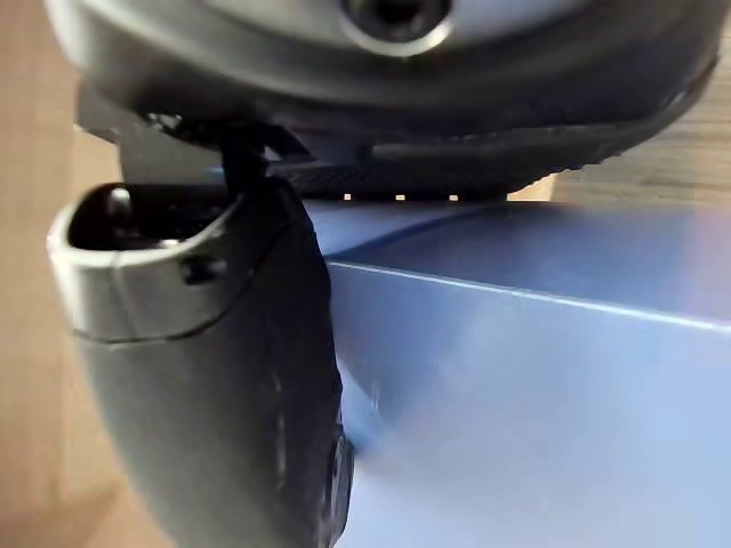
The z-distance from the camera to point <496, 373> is 7.4 centimeters.
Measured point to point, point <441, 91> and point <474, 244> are 5.4 centimeters apart.
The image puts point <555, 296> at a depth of 6.5 centimeters.
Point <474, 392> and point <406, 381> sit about 1.6 centimeters from each other.
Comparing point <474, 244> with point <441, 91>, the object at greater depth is point <474, 244>.
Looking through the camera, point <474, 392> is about 7.7 centimeters away.
